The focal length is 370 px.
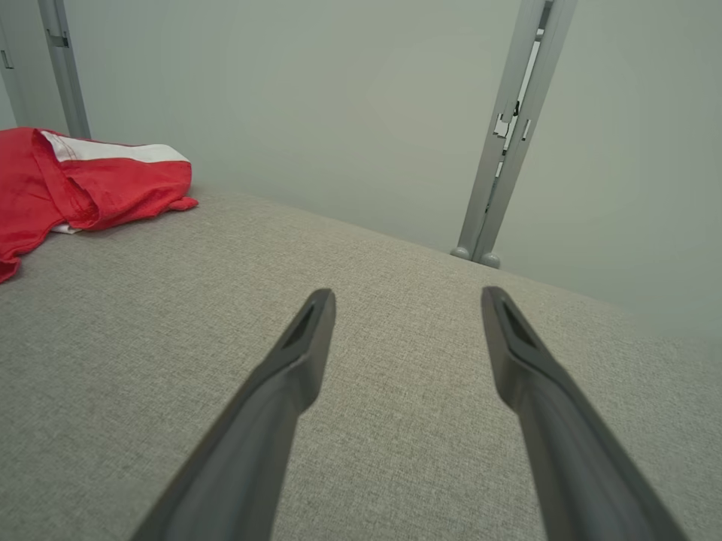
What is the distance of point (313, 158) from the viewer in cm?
70.2

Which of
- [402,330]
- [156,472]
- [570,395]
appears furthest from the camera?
[402,330]

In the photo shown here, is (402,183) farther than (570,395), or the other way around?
(402,183)

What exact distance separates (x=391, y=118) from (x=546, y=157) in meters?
0.261

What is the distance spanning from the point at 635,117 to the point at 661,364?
0.384 metres

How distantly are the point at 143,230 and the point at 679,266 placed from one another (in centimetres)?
75.4

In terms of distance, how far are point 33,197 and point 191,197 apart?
0.136 metres

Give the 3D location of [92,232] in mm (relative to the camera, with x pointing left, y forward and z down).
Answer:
(246, 357, -35)

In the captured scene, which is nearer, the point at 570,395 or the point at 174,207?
the point at 570,395

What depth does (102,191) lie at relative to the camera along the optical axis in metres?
0.358

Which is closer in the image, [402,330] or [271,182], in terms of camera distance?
[402,330]

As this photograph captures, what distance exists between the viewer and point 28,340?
0.243m

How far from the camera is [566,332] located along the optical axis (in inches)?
12.36

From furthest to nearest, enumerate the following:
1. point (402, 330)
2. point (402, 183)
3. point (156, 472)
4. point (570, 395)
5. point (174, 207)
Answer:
point (402, 183) > point (174, 207) > point (402, 330) > point (156, 472) > point (570, 395)

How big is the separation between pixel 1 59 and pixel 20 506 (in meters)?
0.870

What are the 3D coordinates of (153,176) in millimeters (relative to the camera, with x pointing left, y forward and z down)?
(222, 414, -102)

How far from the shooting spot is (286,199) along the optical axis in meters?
0.765

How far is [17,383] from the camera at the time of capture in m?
0.216

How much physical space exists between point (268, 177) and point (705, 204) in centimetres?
75.2

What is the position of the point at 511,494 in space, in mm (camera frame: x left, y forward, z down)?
(-80, 188, 119)

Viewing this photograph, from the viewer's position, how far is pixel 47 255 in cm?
32.0

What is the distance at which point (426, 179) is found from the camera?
64.5cm

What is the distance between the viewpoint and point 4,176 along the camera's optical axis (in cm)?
32.4
